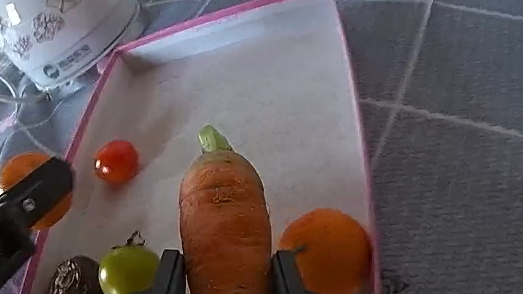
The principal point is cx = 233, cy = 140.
Assuming the axes x right, y down, z forward, what is the location of the long carrot in centimeters relative to the camera?
(0.2, 3.3, 10.8)
